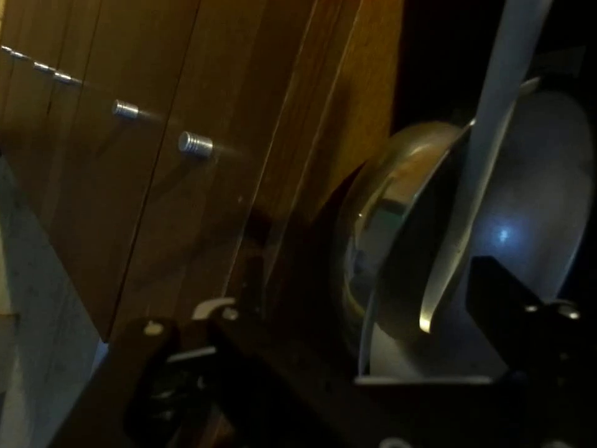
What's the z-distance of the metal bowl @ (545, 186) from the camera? 10.4 inches
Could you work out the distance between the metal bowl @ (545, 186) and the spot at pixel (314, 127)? 5.5 inches
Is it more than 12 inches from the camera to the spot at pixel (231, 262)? No
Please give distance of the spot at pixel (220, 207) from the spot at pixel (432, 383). 7.2 inches
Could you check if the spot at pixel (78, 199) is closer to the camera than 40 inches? Yes
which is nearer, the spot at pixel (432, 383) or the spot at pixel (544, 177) The spot at pixel (432, 383)
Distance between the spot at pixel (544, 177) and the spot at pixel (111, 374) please 9.8 inches
